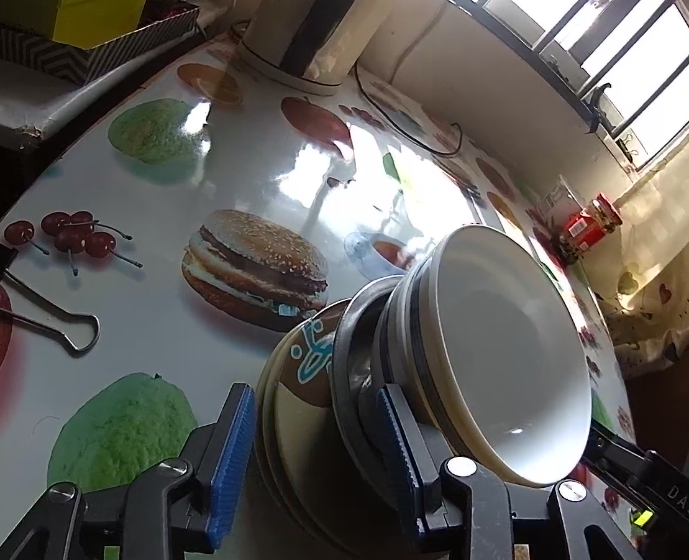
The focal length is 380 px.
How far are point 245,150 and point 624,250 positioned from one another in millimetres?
776

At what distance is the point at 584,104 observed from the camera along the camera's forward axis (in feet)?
2.029

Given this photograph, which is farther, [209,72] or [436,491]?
[209,72]

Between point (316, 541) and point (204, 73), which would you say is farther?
point (204, 73)

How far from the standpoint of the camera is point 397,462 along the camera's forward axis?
0.085 m

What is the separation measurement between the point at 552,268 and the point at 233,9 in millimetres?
660

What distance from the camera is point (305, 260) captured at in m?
0.255

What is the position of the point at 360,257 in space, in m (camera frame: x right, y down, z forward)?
(0.012, -0.017, 0.288)

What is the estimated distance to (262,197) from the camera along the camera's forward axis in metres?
0.267

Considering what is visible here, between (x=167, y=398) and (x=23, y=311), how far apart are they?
0.282 feet

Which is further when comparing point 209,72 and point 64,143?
point 209,72

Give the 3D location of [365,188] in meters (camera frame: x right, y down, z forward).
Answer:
(0.020, -0.086, 0.350)

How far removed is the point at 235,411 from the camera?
0.323 ft

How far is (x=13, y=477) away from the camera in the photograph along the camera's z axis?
96 millimetres

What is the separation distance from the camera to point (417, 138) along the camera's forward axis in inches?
20.08

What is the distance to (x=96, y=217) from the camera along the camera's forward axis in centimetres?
18.5

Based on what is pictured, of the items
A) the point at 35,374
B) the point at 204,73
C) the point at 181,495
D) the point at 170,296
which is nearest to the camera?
the point at 181,495

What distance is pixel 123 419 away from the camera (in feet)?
0.462

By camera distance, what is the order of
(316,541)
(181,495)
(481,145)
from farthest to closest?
(481,145) → (316,541) → (181,495)

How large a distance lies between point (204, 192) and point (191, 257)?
0.186ft

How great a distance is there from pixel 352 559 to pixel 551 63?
2.688 feet

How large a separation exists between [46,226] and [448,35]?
0.655m

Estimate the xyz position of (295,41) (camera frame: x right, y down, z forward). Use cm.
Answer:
(-4.7, -25.9, 35.4)
